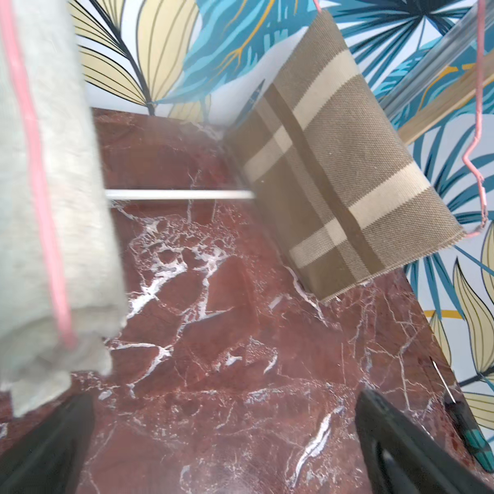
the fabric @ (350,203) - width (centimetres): 22.5
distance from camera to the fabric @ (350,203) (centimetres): 36.1
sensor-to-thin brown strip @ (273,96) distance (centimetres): 41.8
